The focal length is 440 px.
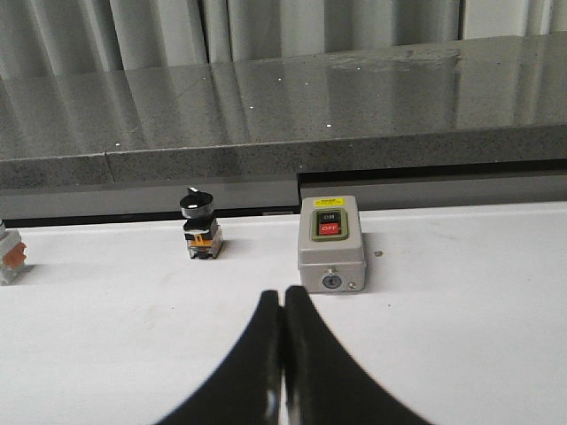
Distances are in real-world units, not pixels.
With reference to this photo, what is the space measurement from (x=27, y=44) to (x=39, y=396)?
1079 millimetres

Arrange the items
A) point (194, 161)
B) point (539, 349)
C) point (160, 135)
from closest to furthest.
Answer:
point (539, 349) → point (194, 161) → point (160, 135)

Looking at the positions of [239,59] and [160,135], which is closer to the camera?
[160,135]

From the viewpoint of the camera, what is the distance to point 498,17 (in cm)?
97.1

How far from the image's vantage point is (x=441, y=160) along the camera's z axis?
1.566 ft

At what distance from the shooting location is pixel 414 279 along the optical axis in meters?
0.403

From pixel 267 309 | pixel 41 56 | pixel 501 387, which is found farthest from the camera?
pixel 41 56

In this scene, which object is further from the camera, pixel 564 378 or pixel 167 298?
pixel 167 298

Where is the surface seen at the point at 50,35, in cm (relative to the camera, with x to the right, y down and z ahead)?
(-56.2, -40.7, 107.7)

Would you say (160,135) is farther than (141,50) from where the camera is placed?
No

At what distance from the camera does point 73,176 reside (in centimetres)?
53.1

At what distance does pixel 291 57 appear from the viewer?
40.43 inches

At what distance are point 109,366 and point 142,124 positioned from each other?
0.368m

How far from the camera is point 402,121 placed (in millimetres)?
512

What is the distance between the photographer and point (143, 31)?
42.18 inches

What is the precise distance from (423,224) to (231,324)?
9.53 inches

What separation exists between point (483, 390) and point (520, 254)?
0.572 ft

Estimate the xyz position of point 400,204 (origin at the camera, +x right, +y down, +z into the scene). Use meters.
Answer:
(0.143, 0.002, 0.521)

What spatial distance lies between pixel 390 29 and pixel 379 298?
0.804 metres

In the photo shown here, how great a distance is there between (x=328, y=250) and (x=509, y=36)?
33.93 inches

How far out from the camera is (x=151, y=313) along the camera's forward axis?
0.399 metres

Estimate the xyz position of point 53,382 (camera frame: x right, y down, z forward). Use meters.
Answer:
(-0.174, 0.138, 0.337)

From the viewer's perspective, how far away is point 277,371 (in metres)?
0.076
